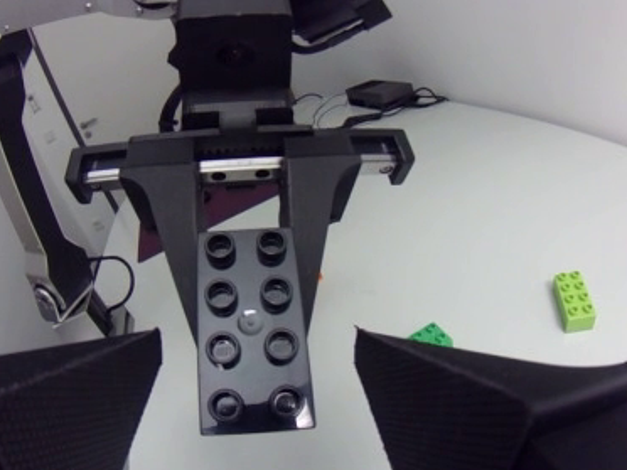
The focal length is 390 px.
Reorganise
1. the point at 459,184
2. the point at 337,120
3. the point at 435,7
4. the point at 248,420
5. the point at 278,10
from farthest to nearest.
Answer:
the point at 337,120 > the point at 435,7 > the point at 459,184 > the point at 278,10 > the point at 248,420

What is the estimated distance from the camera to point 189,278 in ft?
0.43

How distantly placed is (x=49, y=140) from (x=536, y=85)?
2877mm

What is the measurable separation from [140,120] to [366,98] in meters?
1.93

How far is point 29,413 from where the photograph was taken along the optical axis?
0.04 meters

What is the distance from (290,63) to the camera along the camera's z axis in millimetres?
142

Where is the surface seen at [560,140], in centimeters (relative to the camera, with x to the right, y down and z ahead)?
(46.9, -17.4, 59.7)

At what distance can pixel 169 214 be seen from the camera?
0.442 ft

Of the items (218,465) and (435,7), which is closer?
(218,465)

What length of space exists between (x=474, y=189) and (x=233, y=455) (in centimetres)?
48.8

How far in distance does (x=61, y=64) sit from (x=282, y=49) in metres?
2.79

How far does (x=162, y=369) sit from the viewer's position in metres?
0.42

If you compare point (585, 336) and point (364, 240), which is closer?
point (585, 336)

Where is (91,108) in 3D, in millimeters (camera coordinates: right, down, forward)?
(-1531, -908, 2269)

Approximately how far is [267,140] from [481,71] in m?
0.85

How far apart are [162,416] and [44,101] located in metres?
2.72

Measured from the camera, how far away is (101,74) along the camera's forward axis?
2174mm

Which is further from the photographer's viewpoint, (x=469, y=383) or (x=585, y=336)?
(x=585, y=336)

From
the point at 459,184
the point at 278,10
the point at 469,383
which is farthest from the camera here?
the point at 459,184

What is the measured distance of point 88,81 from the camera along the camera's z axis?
216.6 cm

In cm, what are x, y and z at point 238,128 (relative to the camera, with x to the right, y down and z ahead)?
(-3.1, -4.5, 15.4)

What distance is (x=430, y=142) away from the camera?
2.498 feet

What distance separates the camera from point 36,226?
0.35 m
